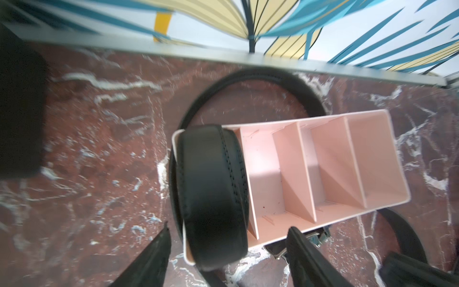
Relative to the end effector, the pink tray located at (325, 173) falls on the right.
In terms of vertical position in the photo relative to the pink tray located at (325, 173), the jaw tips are further down.
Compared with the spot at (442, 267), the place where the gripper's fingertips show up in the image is higher.
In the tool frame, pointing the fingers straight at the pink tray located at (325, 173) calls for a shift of 15.1 centimetres right and 6.6 centimetres down.
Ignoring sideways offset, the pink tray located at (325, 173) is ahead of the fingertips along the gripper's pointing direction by 14.1 centimetres.
